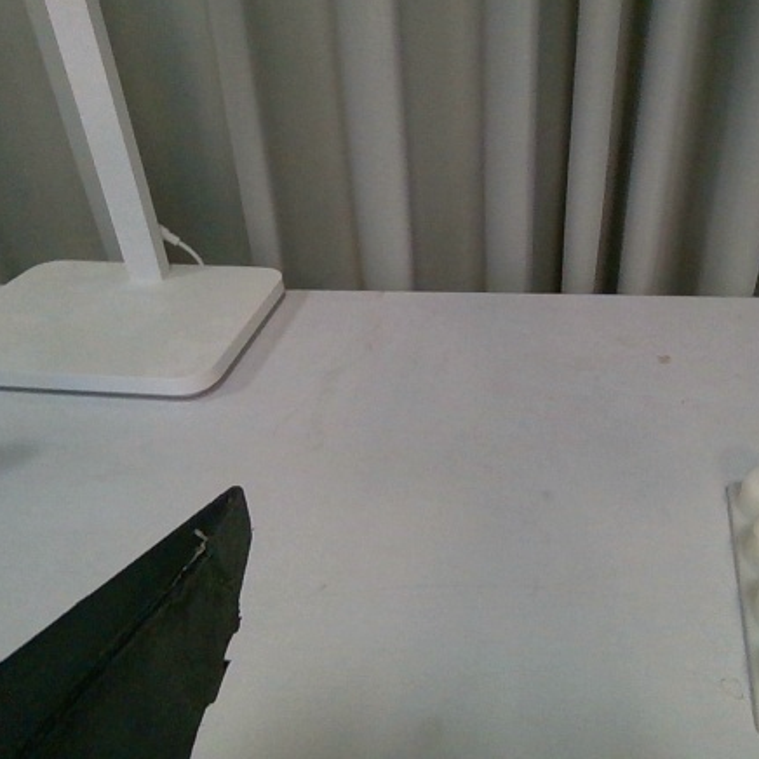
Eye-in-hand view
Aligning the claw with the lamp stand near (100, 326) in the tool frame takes 25 cm left and 15 cm down.
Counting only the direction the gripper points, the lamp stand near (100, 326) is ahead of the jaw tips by 33 cm.
